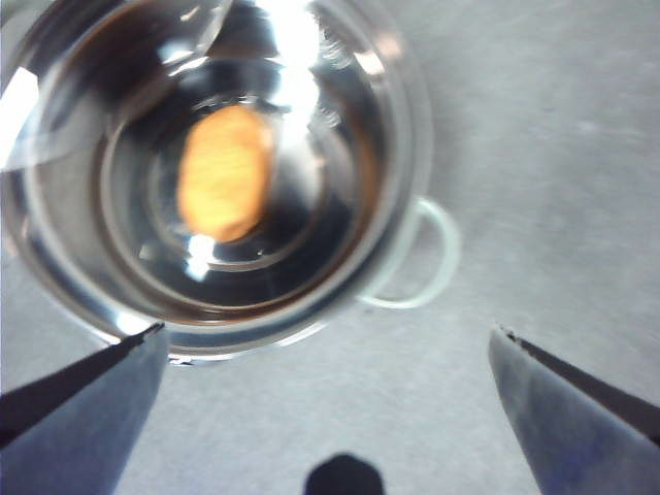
Q1. from the fingertips to the single potato, what's the x, y, z offset in cm? axes are x right, y down, z forward.
A1. (-6.7, -7.2, 15.3)

